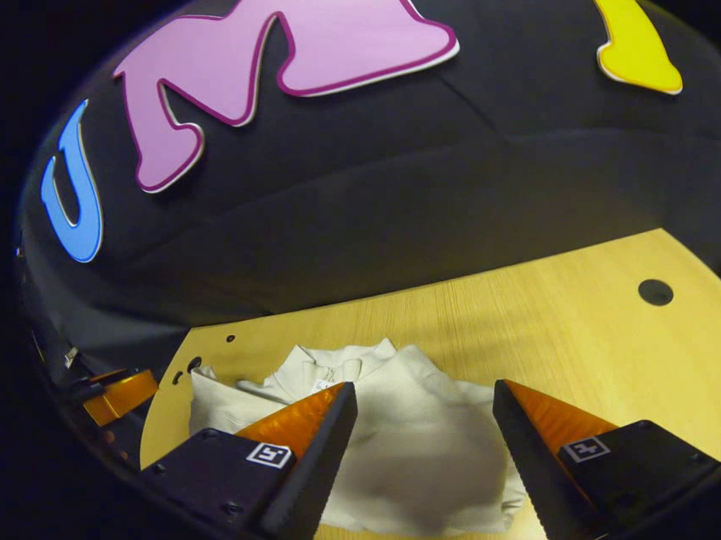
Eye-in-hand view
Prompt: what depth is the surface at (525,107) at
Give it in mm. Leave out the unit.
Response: 196

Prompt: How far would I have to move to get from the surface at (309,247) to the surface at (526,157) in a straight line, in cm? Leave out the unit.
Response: 30.2

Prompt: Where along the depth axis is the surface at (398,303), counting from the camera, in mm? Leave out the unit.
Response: 479

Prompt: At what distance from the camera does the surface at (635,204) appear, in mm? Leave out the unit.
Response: 263

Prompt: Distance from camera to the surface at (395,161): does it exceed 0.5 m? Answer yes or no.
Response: No

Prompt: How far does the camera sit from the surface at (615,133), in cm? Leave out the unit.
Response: 18.7

